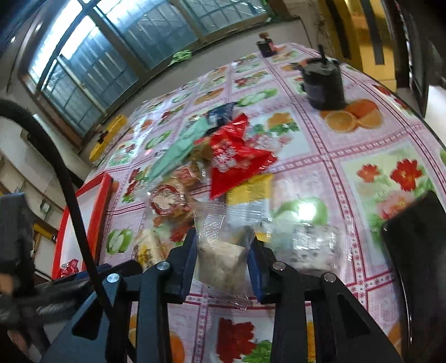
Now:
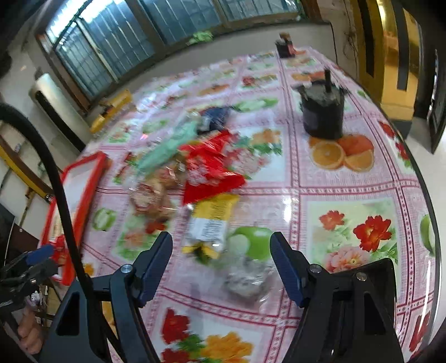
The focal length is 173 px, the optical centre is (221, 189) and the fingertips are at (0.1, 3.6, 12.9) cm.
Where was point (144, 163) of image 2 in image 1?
[157, 170]
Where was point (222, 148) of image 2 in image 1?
[244, 131]
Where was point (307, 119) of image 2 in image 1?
[313, 94]
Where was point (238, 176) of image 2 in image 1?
[268, 153]
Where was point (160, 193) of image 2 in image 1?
[182, 192]
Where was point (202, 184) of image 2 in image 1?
[232, 168]
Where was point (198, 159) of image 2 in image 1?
[224, 143]
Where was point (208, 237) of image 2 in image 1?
[254, 220]
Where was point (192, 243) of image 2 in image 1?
[235, 233]
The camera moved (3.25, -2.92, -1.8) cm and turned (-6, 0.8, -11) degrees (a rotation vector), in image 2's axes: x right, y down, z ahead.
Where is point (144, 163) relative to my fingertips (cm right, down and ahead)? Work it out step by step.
Same point in image 1: (157, 170)
Lens distortion: small
Corrected for the turn = (157, 170) rotated by (6, -0.8, 11) degrees = (160, 139)
Shift in y = 139 - 163 = -24 px
Pixels from centre = 139 - 189 = -50 px
Depth = (focal length * move down - pixels from centre * move ahead) / shift = (173 * (-2.92) - (-50) * (-1.8)) / (-24) = (-505.16 - 90) / (-24) = -595.16 / (-24) = 24.8 cm
Right of the camera: about -11.9 cm
Down from the camera: about -4.1 cm
From the fingertips = (right, down, depth) - fingertips = (-11.9, -4.1, 24.8) - (0.1, 3.6, 12.9) = (-12.0, -7.7, 11.9) cm
If I closed now, would that point be between the fingertips? no
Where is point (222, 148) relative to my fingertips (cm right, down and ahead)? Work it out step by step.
Same point in image 1: (244, 131)
Lens distortion: small
Corrected for the turn = (244, 131) rotated by (6, -0.8, 11) degrees = (255, 116)
Shift in x = 255 - 222 = 33 px
Pixels from centre = 255 - 221 = 34 px
Depth = (focal length * move right - pixels from centre * move ahead) / shift = (173 * 3.25 - 34 * (-1.8)) / 33 = (562.25 - (-61.2)) / 33 = 623.45 / 33 = 18.9 cm
Right of the camera: about 0.2 cm
Down from the camera: about -4.6 cm
From the fingertips = (right, down, depth) - fingertips = (0.2, -4.6, 18.9) - (0.1, 3.6, 12.9) = (0.1, -8.2, 6.0) cm
If I closed now, would that point be between the fingertips? no
